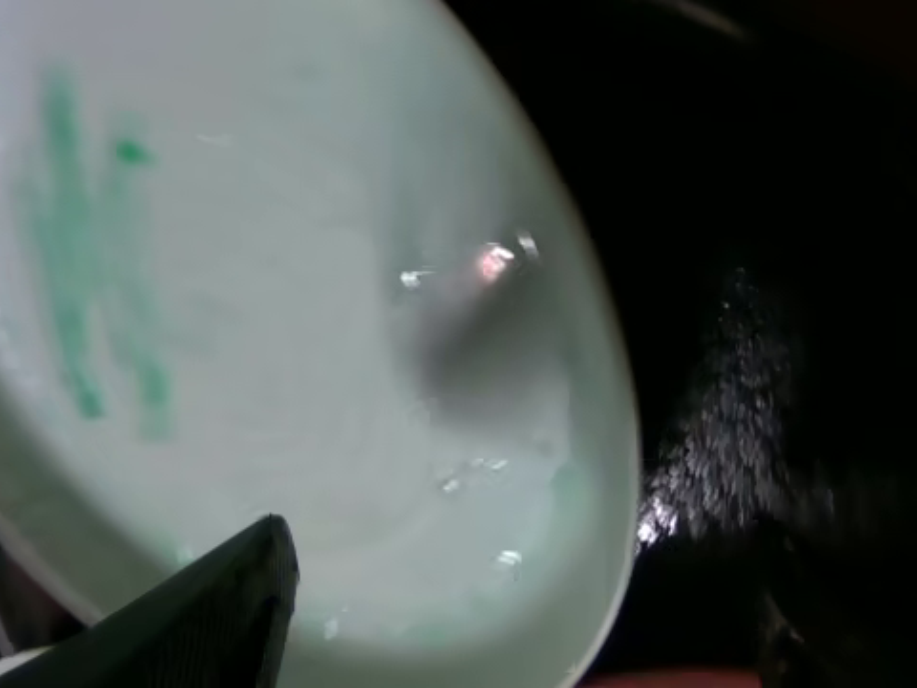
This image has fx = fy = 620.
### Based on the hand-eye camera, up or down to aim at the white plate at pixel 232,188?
up

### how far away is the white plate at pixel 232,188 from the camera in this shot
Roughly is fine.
12 centimeters

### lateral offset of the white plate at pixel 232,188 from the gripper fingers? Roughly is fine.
5 centimeters left

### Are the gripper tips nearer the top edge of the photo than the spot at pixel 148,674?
yes

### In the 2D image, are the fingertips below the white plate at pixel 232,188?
yes

